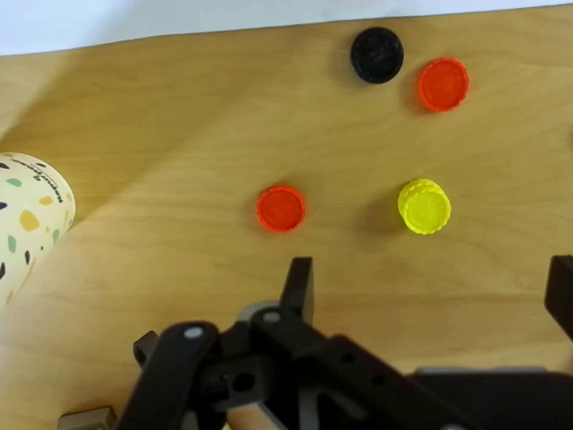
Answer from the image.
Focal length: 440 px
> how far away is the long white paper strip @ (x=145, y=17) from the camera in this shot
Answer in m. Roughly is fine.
around 0.24 metres
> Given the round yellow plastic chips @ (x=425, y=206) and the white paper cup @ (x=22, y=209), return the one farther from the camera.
the round yellow plastic chips
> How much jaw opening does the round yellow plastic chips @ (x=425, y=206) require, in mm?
around 33 millimetres
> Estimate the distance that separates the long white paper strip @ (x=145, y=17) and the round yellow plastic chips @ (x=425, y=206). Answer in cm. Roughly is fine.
around 20 centimetres
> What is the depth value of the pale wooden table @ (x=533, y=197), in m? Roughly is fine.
around 0.31 metres
